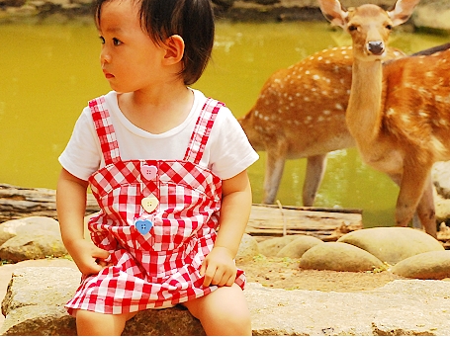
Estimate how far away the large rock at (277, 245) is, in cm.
431.2
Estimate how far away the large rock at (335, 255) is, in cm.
367.8
